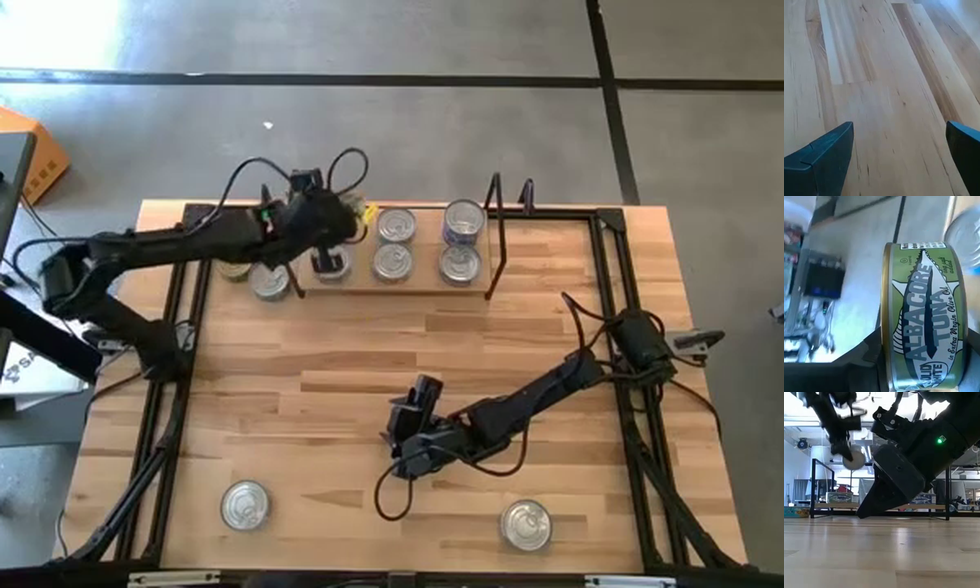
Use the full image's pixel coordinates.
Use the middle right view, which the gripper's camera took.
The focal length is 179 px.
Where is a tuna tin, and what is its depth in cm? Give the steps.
Position in the image: (923, 317)
Edges: (881, 319), (966, 315)
Size in the image = √((966 − 881)² + (319 − 315)²) = 85 px
Real size ≈ 3.6 cm
Distance = focal length × real size ÷ size in the image = 179 × 3.6 ÷ 85 = 7.6 cm
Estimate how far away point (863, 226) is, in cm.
242.3
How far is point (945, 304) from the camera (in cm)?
7.5
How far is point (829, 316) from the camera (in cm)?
278.0
